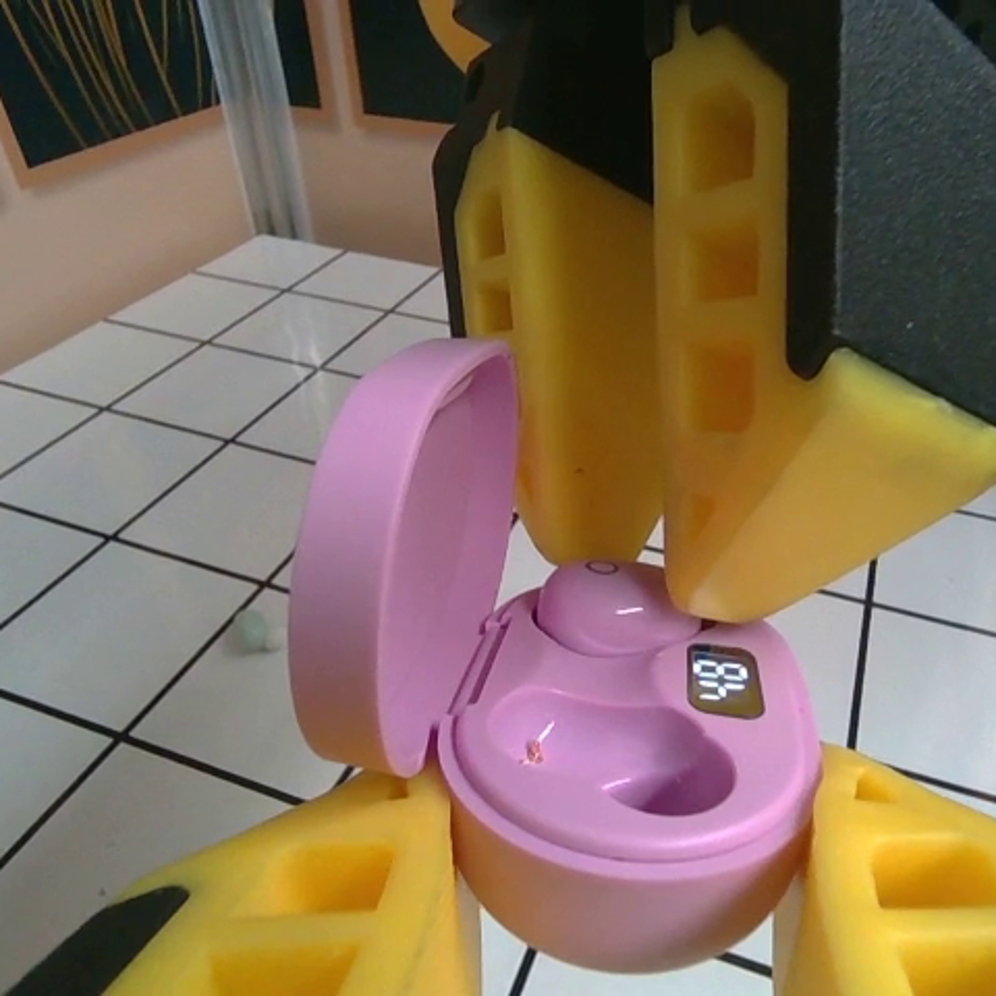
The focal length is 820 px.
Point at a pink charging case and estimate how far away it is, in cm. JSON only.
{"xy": [625, 745], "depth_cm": 8.7}
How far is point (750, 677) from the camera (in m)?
0.094
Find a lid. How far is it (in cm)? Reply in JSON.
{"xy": [368, 633], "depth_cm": 6.4}
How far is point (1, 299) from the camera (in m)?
0.575
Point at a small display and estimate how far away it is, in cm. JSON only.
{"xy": [723, 673], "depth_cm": 9.4}
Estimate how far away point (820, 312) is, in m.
0.074
